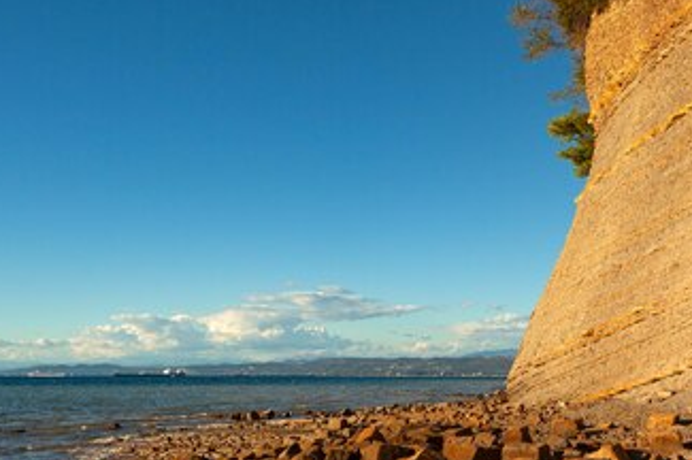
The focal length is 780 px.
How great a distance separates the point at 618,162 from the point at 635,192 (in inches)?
77.6

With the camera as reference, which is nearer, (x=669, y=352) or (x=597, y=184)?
(x=669, y=352)

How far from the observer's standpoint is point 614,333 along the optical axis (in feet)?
69.4

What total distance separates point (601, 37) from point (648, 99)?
14.8ft

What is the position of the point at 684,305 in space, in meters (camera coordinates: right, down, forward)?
(8.21, 1.83, 18.27)

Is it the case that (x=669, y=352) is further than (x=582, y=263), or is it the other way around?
(x=582, y=263)

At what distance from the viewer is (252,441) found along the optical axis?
24.2m

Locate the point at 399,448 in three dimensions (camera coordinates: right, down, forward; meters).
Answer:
(0.99, 3.98, 14.08)

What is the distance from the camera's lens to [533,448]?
11891 millimetres

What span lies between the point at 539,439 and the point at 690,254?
6951 mm

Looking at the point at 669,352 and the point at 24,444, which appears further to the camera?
the point at 24,444

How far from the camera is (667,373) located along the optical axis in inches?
699

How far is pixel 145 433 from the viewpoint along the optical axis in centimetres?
3069

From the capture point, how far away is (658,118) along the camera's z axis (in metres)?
23.4

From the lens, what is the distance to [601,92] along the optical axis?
28318mm

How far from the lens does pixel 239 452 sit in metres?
20.9

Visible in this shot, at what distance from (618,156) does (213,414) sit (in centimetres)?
2692

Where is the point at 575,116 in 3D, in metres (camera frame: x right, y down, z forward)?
(9.98, -4.92, 33.27)

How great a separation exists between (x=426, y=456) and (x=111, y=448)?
16.4 metres

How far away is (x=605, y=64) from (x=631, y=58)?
1.96 metres

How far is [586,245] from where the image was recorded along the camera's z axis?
84.0ft
